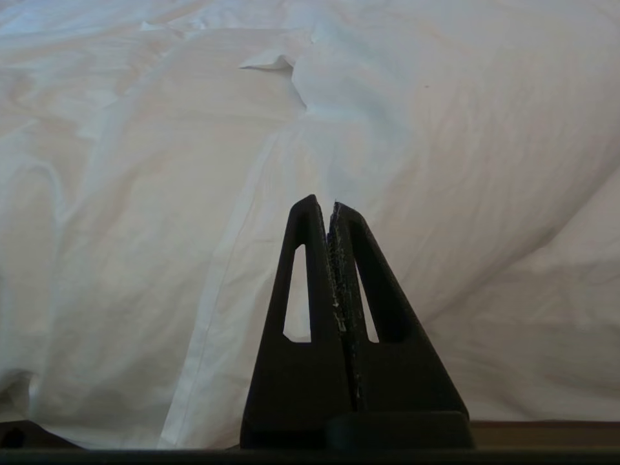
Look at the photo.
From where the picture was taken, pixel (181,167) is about 32 centimeters away.
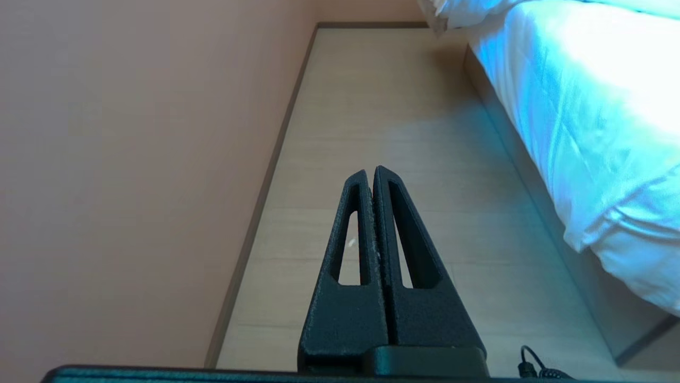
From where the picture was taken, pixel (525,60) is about 83 centimeters away.
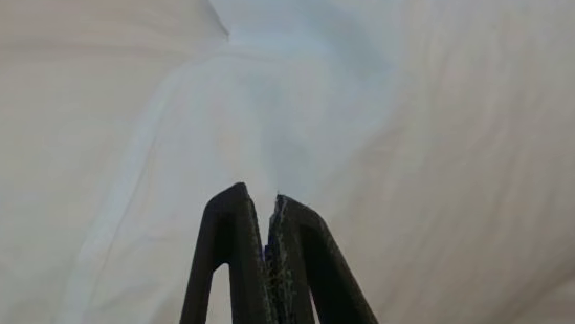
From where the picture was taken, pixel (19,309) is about 27 centimeters away.
